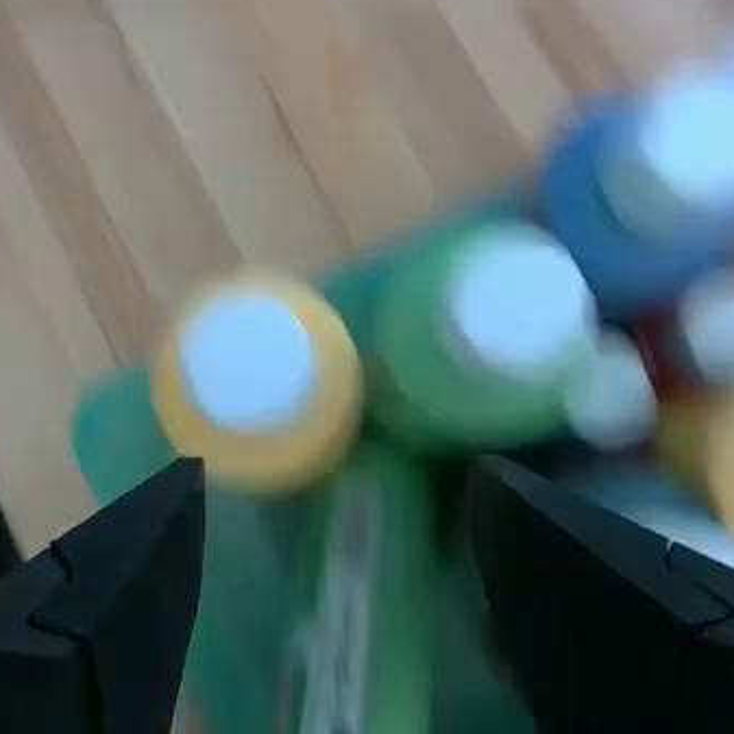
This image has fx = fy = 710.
Prompt: If the robot grabbed the yellow bottle located at column 253, row 377 when it meant to grab the green bottle located at column 497, row 312, did it err to the right or left?
Response: left

Prompt: If the green bottle located at column 497, row 312 and the yellow bottle located at column 253, row 377 were both pushed leftward across the camera's view, which of the green bottle located at column 497, row 312 or the yellow bottle located at column 253, row 377 would be in the lead?
Response: the yellow bottle

